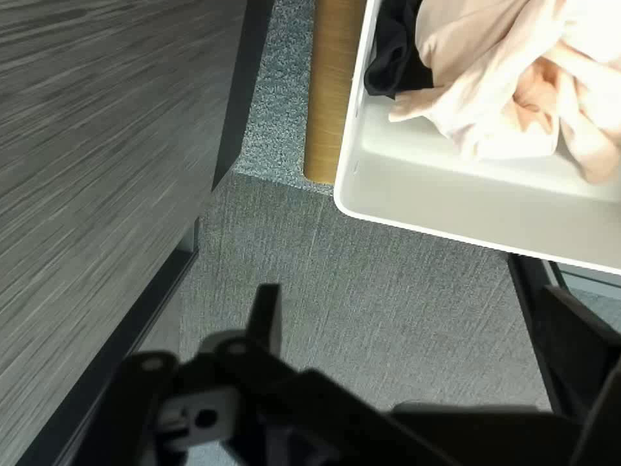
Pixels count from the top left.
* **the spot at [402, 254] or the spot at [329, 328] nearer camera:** the spot at [402, 254]
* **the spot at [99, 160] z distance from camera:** 55.7 cm
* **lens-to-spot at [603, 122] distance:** 49.6 cm
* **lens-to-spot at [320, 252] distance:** 154.8 cm
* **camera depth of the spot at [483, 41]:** 42.3 cm
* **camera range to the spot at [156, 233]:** 86.3 cm
